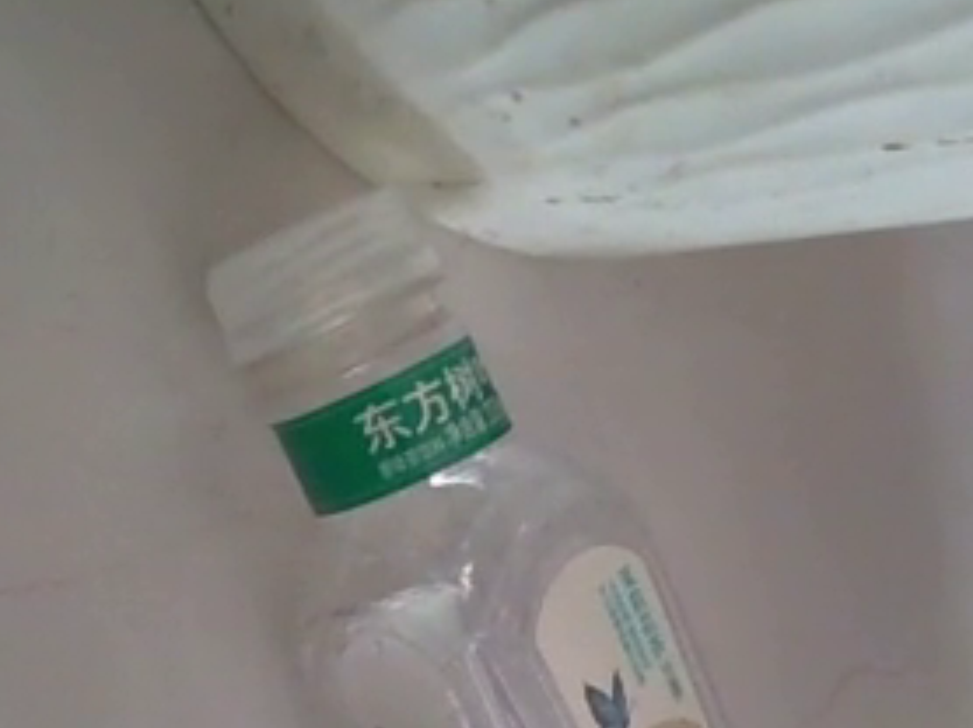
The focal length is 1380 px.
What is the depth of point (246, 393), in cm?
26.3
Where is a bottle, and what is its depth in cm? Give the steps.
Position in the image: (495, 642)
Edge pixels: (344, 714), (645, 543)
Size in the image = √((645 - 344)² + (714 - 543)²) = 346 px
True size ≈ 6.5 cm
Depth = focal length × true size / size in the image = 1380 × 6.5 / 346 = 25.9 cm
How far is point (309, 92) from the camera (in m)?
0.26
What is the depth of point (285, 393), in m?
0.24
